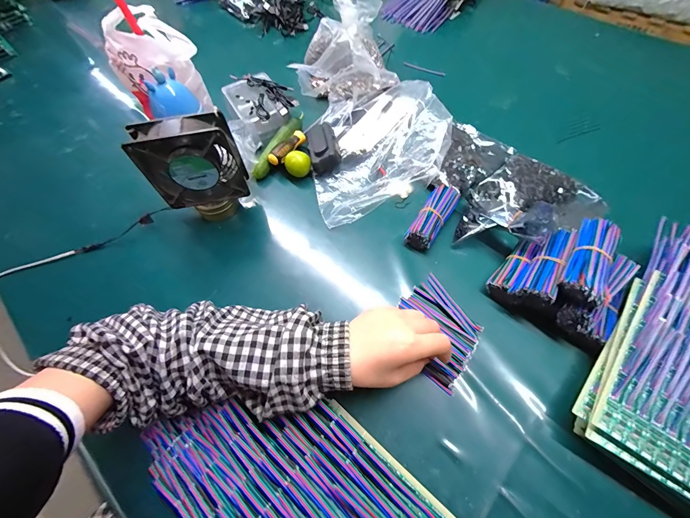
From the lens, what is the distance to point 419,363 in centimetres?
31.9

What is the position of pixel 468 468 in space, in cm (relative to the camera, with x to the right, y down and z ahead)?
(12.8, 21.6, 30.7)

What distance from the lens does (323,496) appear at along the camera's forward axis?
0.910ft

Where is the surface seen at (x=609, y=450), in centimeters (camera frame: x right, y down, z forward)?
(25.5, 18.5, 28.8)

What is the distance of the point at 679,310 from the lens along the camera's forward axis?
0.31m

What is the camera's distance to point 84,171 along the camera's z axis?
54.6 centimetres

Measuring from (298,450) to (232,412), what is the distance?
0.261 ft

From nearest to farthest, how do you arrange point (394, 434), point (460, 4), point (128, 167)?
point (394, 434) → point (128, 167) → point (460, 4)

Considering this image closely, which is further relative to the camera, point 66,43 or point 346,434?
point 66,43

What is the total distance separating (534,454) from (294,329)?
0.28m

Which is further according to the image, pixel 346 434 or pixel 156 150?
pixel 156 150

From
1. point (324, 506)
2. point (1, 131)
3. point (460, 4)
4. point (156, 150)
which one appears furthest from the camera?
point (460, 4)

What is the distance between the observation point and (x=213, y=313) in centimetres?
31.2

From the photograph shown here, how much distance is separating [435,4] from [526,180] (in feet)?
1.94

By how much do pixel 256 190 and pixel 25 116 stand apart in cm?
57.8

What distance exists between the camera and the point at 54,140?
0.61m

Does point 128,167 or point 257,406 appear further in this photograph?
point 128,167

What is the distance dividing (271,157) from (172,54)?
21.4 centimetres

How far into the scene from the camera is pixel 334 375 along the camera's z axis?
278 mm

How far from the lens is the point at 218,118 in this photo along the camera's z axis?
15.14 inches

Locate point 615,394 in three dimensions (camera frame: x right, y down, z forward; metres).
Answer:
(0.266, 0.134, 0.294)

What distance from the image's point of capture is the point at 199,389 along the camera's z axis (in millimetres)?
272

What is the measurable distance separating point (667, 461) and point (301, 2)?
1134mm
